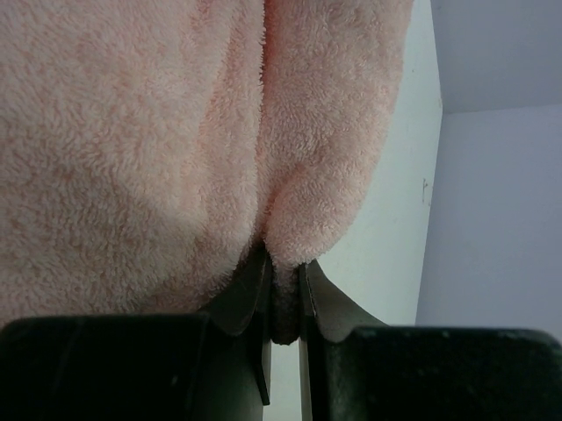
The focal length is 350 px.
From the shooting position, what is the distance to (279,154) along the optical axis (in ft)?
0.433

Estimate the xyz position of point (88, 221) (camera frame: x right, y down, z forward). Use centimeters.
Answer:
(-4.7, 0.1, 8.1)

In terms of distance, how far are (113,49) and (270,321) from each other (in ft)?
0.288

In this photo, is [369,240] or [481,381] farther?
[369,240]

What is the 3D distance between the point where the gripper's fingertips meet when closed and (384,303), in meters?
0.283

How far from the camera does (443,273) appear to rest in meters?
0.651

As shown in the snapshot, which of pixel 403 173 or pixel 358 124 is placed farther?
pixel 403 173

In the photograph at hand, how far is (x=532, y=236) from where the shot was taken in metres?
0.613

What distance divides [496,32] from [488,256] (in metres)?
0.402

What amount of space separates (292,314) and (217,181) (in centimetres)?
5.5

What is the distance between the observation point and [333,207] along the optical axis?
0.130 m

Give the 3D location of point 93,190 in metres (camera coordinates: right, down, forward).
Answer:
(-0.045, -0.006, 0.079)

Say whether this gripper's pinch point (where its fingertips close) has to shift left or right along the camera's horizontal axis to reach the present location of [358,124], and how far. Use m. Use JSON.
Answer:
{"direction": "right", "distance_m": 0.030}

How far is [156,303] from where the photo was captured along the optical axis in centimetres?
10.1

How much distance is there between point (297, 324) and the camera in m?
0.127

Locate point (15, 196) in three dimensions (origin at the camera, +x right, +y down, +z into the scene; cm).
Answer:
(-5.6, -0.4, 7.0)

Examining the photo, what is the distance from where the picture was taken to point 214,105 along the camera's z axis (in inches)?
4.47

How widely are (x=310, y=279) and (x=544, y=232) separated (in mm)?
674

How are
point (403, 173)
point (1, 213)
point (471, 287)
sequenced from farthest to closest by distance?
point (471, 287), point (403, 173), point (1, 213)

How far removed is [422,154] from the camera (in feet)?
1.858

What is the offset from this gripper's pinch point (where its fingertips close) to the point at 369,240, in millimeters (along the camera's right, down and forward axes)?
(79, 6, 183)

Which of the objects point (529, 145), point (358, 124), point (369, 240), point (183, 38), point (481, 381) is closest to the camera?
point (481, 381)

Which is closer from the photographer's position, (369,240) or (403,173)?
(369,240)

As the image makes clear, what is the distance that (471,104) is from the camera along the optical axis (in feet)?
2.497

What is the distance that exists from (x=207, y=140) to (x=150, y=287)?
48 mm

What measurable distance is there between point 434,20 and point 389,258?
0.476 m

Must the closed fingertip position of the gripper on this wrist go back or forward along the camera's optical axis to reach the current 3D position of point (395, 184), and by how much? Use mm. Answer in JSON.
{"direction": "forward", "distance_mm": 266}
